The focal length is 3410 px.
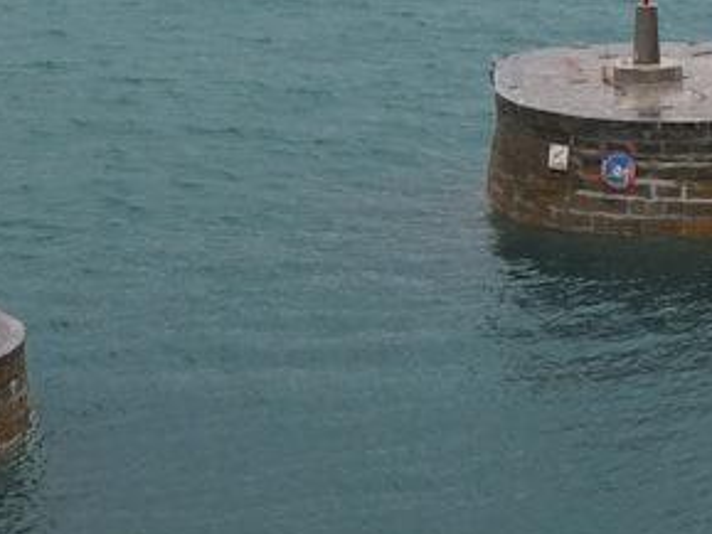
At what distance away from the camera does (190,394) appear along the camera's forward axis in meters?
74.6

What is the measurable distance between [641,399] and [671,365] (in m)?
2.06

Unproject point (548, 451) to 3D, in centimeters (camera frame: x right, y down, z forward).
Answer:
(400, 385, 7163)

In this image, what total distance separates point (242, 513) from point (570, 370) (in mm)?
10722

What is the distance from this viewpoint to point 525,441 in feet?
237

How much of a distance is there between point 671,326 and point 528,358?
3718 millimetres

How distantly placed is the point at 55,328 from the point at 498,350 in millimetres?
10305

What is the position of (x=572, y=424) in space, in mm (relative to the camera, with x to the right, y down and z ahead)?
(4606, 3349, 73078)

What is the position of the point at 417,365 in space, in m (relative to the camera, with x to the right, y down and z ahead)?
(1.37, 2.20, 76.44)

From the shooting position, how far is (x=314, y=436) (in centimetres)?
7220

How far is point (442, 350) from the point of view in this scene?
77272 millimetres

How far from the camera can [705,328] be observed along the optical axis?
7810cm

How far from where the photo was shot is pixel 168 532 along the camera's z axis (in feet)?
221

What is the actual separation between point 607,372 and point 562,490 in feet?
21.8

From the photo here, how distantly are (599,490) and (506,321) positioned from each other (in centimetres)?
975

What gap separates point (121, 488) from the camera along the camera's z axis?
6918 cm

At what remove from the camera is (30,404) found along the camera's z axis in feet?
235

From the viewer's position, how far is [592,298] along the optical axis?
8015 centimetres
